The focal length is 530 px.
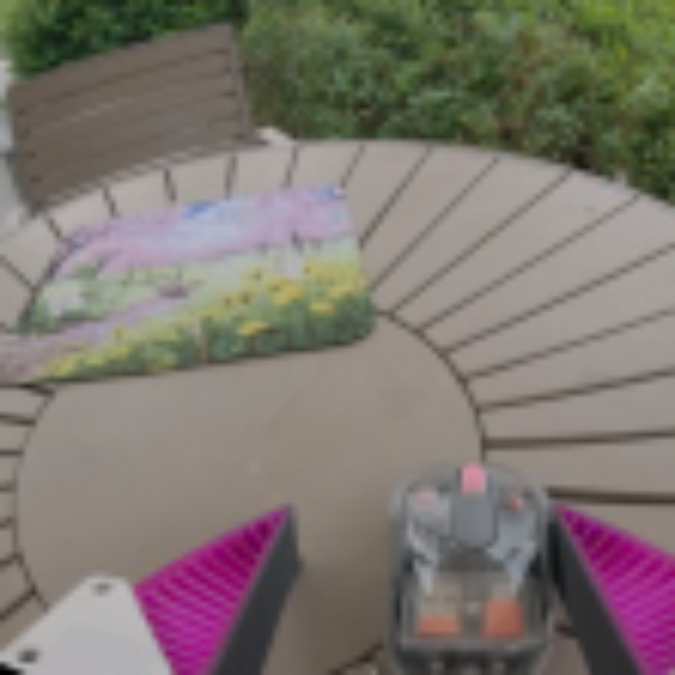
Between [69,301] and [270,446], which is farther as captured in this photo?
[69,301]

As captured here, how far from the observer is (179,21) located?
2905mm

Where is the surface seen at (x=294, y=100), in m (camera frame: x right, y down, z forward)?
(-0.247, -1.178, 2.488)

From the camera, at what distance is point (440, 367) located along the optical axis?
28.9cm

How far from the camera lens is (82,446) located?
0.27 m

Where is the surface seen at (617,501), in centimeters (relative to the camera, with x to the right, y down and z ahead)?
(12.4, 7.7, 21.0)

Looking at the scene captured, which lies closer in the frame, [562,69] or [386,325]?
[386,325]

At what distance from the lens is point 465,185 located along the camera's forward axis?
1.516ft

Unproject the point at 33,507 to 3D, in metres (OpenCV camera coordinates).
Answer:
(-0.165, 0.090, 0.236)

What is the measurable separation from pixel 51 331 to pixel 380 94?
220.1 cm

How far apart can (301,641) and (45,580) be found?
5.04 inches

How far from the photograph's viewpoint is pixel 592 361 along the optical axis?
0.28 m

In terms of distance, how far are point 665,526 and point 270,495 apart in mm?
180

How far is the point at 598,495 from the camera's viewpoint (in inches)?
8.42

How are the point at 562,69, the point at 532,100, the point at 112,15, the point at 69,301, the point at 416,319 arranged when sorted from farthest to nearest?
the point at 112,15
the point at 532,100
the point at 562,69
the point at 69,301
the point at 416,319

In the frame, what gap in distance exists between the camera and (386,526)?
0.22 meters

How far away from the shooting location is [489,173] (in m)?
0.48

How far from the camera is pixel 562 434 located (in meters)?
0.24

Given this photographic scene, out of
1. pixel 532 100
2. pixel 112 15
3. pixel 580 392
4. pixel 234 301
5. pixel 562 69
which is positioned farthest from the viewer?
pixel 112 15

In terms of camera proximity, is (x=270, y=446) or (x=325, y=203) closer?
(x=270, y=446)

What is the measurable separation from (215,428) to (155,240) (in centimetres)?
22.5

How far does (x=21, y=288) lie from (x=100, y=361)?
6.33 inches

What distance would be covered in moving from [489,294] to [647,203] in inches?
8.69
